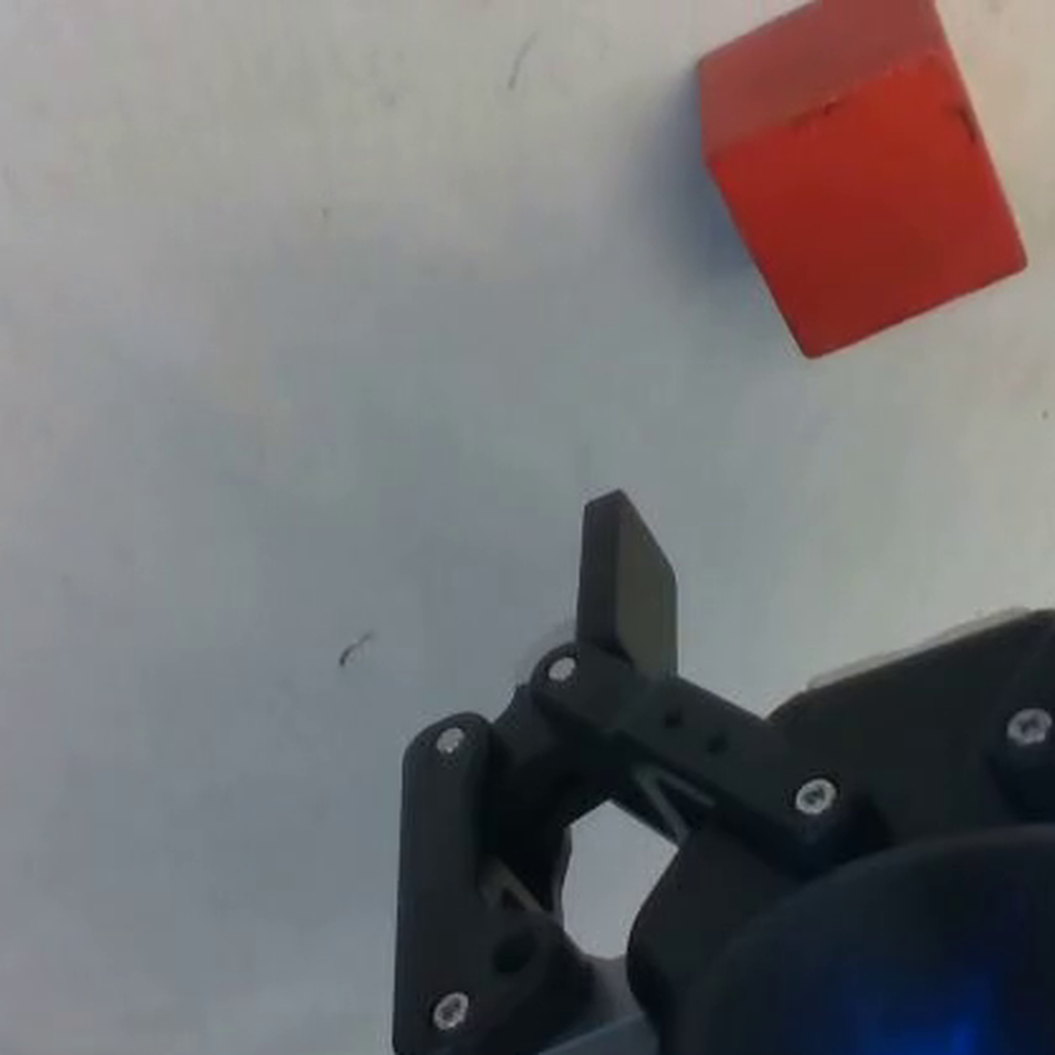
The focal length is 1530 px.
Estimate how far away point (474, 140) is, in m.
0.336
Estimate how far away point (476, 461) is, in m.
0.390
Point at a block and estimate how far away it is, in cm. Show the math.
Position in the image: (848, 163)
Endpoints: (733, 213), (972, 117)
Apparent size = √((972 - 733)² + (213 - 117)²) = 258 px
Real size ≈ 4.7 cm
Depth = focal length · real size / apparent size = 1530 · 4.7 / 258 = 27.9 cm
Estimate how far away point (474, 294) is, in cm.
36.0
